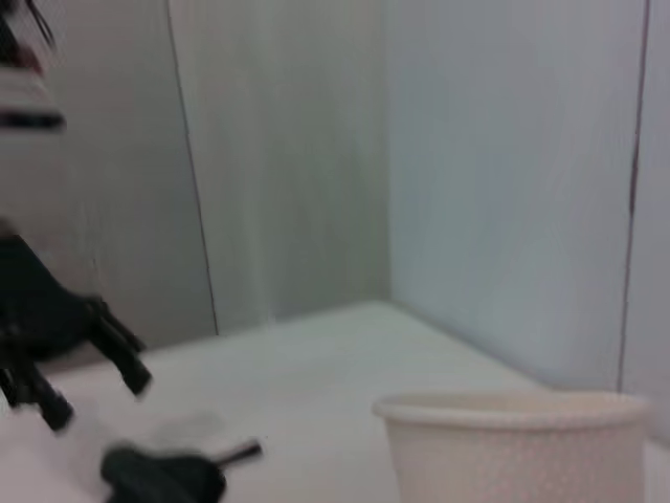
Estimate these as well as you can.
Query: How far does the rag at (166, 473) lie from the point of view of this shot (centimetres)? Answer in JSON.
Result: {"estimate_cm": 46.1}
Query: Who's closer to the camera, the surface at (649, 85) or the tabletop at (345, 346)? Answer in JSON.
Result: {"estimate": "surface at (649, 85)"}
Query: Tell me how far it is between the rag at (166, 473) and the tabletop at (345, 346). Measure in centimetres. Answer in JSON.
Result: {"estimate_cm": 29.3}
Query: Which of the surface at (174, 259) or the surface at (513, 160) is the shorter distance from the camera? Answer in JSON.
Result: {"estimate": "surface at (513, 160)"}
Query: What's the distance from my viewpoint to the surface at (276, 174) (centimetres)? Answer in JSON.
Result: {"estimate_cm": 137.3}
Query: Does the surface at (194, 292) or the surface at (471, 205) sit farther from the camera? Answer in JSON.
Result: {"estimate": "surface at (194, 292)"}
